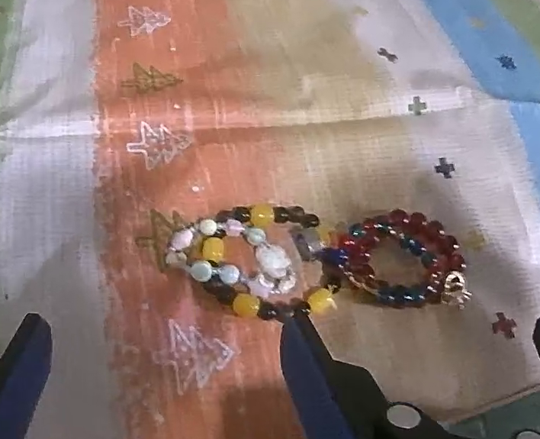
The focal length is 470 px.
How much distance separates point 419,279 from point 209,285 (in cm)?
12.4

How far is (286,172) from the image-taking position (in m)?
0.29

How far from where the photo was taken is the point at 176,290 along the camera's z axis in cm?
24.0

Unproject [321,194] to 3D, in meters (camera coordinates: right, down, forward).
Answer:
(0.032, -0.015, 0.287)

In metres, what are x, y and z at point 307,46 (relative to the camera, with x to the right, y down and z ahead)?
(0.034, -0.134, 0.351)

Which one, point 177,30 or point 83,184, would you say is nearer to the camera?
point 83,184

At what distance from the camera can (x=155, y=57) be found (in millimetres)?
323

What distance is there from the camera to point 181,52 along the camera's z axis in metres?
0.33

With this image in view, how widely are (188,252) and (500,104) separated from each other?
27.6cm

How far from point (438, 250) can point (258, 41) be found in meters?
0.20

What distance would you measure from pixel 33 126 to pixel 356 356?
24.3 cm

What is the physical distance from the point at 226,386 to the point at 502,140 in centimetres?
27.0

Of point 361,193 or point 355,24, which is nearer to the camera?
point 361,193

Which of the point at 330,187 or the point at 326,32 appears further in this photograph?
the point at 326,32

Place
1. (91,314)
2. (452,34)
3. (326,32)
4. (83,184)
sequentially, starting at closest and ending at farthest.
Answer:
(91,314), (83,184), (326,32), (452,34)

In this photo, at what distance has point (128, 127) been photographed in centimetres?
28.6

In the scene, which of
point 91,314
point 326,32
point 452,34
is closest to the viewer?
point 91,314

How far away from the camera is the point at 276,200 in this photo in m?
0.28

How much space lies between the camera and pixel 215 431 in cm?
20.8

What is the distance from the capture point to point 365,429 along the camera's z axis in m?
0.08

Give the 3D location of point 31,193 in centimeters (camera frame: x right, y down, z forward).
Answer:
(-13.9, -1.5, 25.0)

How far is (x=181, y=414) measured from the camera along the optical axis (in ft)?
0.68

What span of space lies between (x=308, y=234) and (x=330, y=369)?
6.94 inches
